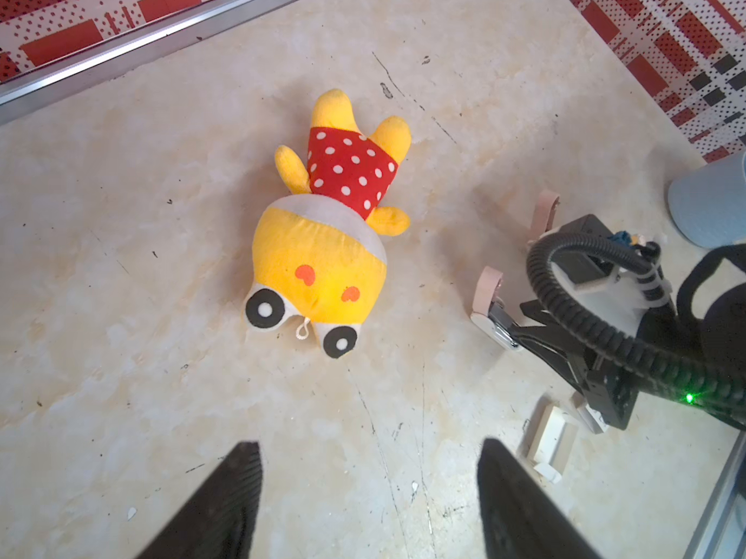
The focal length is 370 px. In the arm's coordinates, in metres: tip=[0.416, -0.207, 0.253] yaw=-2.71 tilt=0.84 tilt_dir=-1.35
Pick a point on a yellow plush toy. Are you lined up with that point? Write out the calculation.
Yellow plush toy: pixel (319, 270)
Where the gripper would land, going straight down: (302, 419)
Gap right in the image ≈ 0.002 m
Gap up in the image ≈ 0.099 m
Image right, in the arm's axes = (cos(yaw), sin(yaw)) = (cos(-2.71), sin(-2.71)) = (-0.908, -0.418)
Image up, in the arm's axes = (-sin(yaw), cos(yaw)) = (0.418, -0.908)
Move = gap right × image right + gap up × image up = 0.002 × (-0.908, -0.418) + 0.099 × (0.418, -0.908) = (0.040, -0.091) m
Goal = tip + move = (0.416, -0.207) + (0.040, -0.091) = (0.456, -0.298) m
Length of the move = √(0.040² + (-0.091)²) = 0.099 m
Lined up (within 0.02 m)? 0.099 ≥ 0.02, so no
